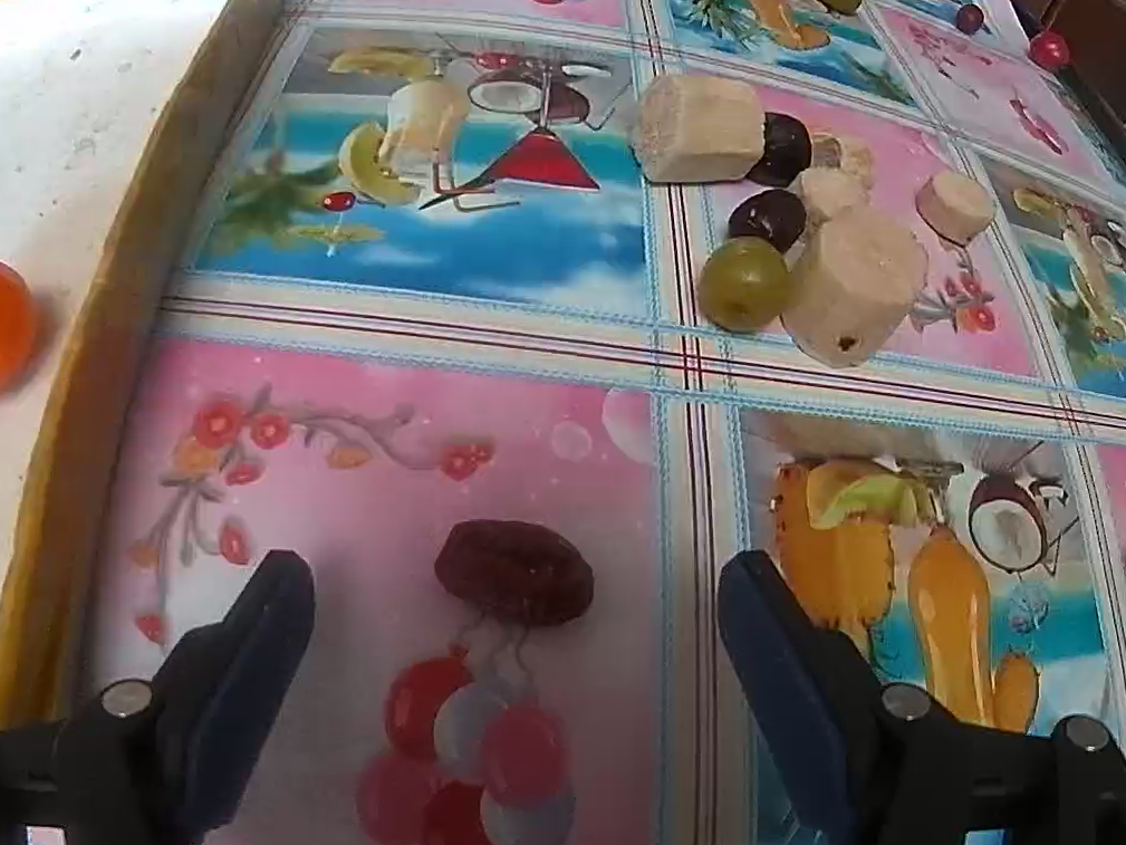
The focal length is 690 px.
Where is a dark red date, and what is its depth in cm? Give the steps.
Position in the image: (513, 573)
Edges: (446, 537), (590, 609)
Apparent size = √((590 - 446)² + (609 - 537)²) = 161 px
True size ≈ 3.2 cm
Distance from the camera = focal length × true size / apparent size = 690 × 3.2 / 161 = 13.7 cm
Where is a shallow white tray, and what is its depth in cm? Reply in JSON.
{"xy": [76, 56], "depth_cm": 21.4}
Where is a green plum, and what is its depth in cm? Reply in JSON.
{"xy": [743, 282], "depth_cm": 16.2}
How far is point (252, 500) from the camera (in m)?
0.14
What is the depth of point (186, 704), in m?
0.07
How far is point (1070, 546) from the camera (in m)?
0.15
